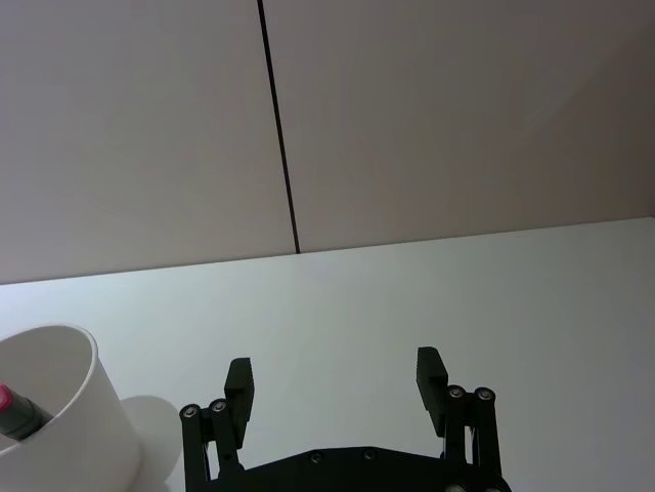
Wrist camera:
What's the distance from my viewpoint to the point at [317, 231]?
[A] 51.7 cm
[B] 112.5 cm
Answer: [A]
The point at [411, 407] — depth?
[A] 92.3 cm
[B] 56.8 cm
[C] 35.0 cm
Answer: [C]
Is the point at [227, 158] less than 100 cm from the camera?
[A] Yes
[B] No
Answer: [A]
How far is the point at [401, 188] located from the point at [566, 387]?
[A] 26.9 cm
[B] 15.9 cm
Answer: [A]
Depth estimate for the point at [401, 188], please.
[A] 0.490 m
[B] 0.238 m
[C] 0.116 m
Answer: [A]
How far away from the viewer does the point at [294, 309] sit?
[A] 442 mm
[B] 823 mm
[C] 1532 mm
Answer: [A]
